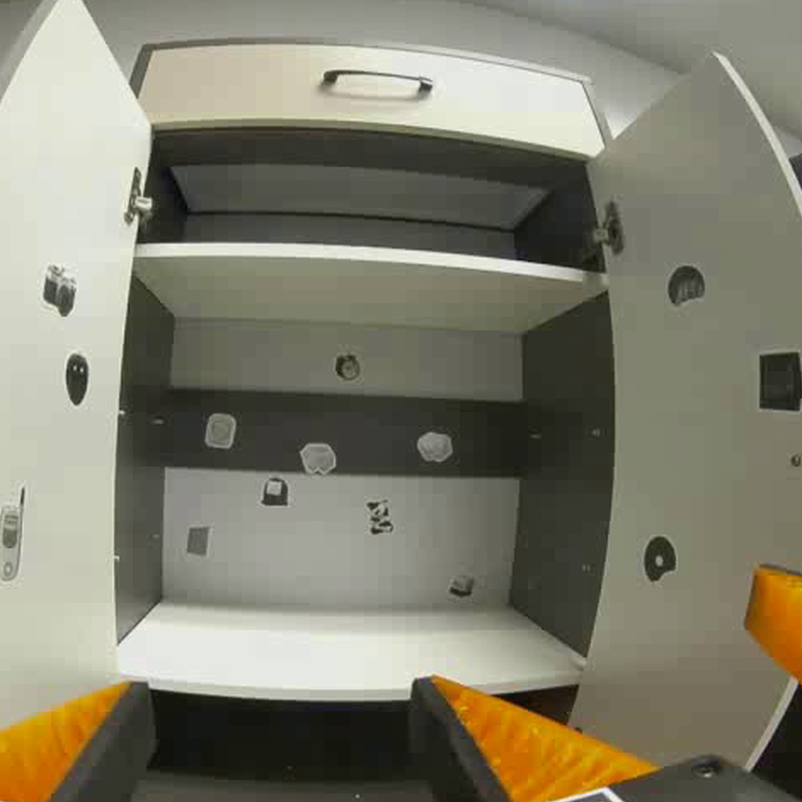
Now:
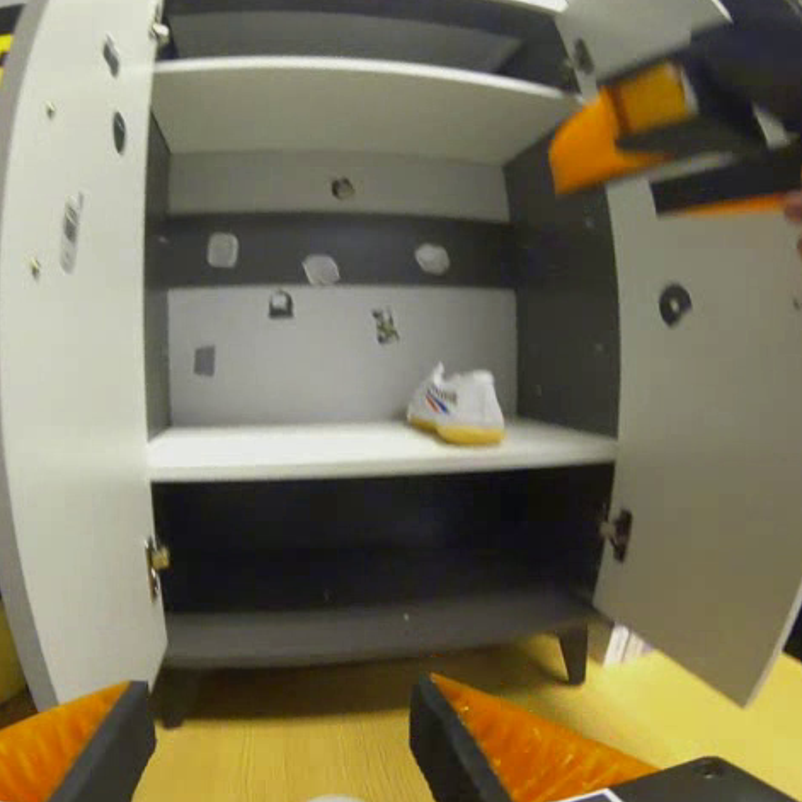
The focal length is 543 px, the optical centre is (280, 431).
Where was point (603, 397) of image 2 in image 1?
[582, 614]
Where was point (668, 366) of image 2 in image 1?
[640, 613]
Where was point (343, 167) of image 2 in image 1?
[350, 342]
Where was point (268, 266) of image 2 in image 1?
[265, 451]
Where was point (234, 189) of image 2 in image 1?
[236, 363]
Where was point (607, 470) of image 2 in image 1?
[569, 692]
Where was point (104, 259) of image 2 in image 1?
[64, 519]
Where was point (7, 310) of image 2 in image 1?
out of view
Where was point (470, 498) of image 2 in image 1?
hidden
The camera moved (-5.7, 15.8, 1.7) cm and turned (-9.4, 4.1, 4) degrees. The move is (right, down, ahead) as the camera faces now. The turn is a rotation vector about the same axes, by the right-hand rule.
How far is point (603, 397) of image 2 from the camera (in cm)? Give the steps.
In image 1: (582, 614)
Lens distortion: too large to triangulate
Depth ≈ 52.3 cm
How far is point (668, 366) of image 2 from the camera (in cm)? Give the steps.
In image 1: (640, 613)
Lens distortion: too large to triangulate
Depth ≈ 39.7 cm
